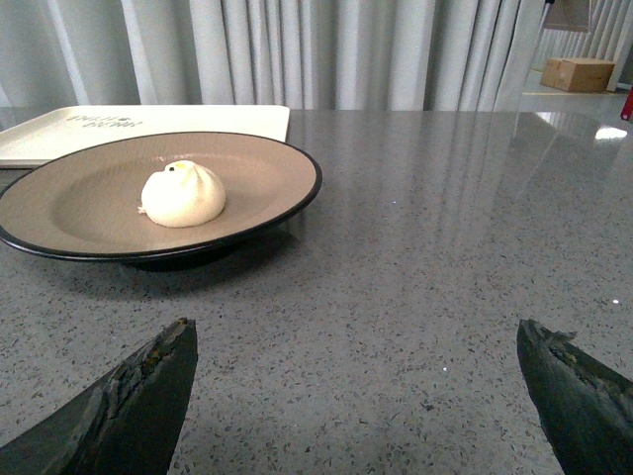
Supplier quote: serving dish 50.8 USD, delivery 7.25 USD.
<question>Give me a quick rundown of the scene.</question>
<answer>A speckled grey tabletop holds a round brown dish with a cream-coloured bun on it, and a flat cream-white item lies behind the dish. White curtains hang in the background, with a cardboard box at the upper right. Two dark gripper fingers show at the bottom corners.</answer>
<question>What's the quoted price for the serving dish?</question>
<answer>The serving dish is quoted at 50.8 USD.</answer>
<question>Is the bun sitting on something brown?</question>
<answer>Yes, it's sitting on a round brown plate with a dark rim.</answer>
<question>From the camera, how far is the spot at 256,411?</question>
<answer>Roughly 17.5 centimetres</answer>
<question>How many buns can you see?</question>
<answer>There is one bun.</answer>
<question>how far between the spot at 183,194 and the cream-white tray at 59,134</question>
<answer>Roughly 42.0 centimetres</answer>
